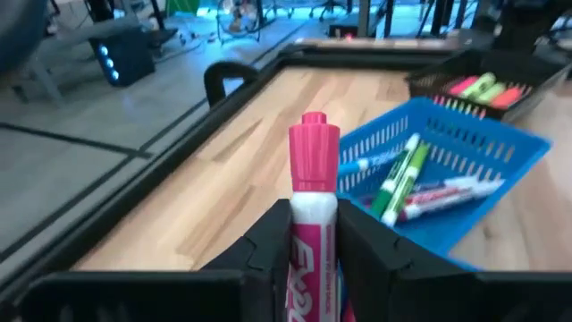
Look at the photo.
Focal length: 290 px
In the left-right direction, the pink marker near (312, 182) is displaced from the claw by 0.2cm left.
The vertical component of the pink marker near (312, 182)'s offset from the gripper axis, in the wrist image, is 1.8cm up.
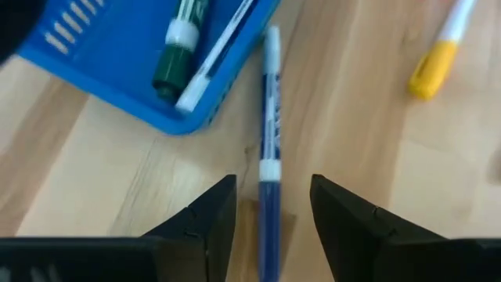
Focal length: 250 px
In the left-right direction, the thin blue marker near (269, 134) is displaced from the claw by 0.1cm left.
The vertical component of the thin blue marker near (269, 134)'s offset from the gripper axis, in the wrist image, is 1.4cm up.
